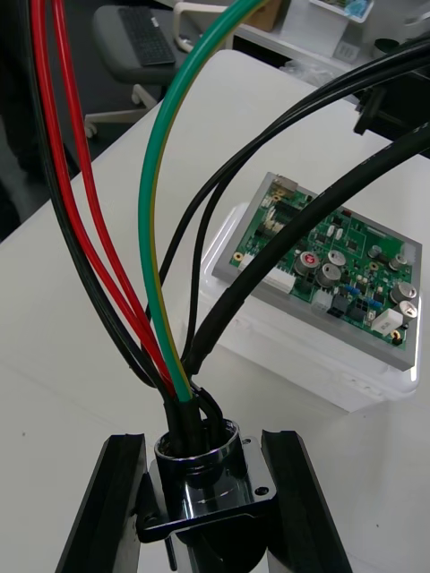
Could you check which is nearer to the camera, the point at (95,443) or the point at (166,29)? point at (95,443)
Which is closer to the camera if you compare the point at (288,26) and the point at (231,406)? point at (231,406)
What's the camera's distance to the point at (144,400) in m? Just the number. 0.38
